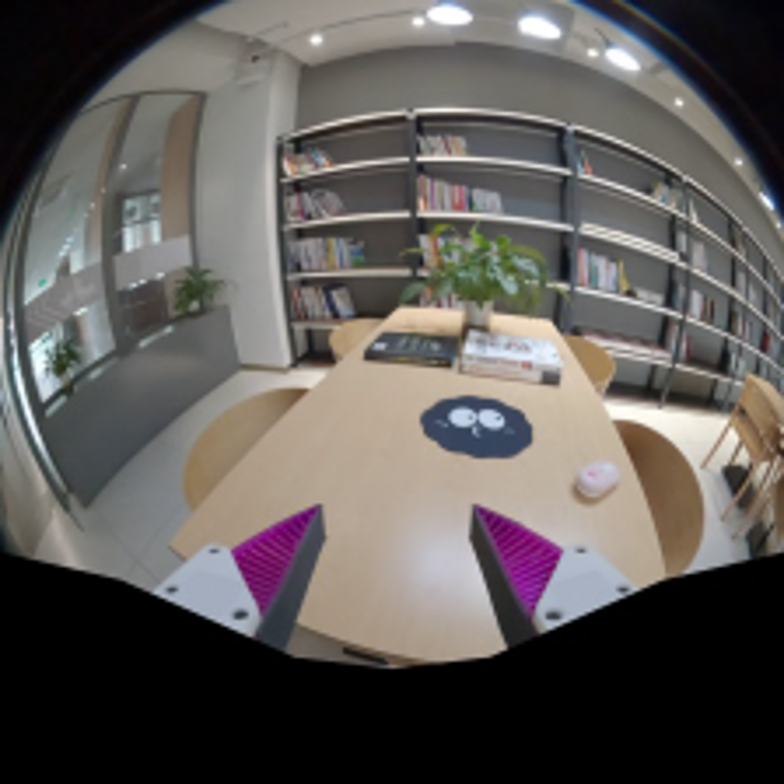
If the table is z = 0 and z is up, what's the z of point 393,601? 0 centimeters
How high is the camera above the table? 34 centimeters
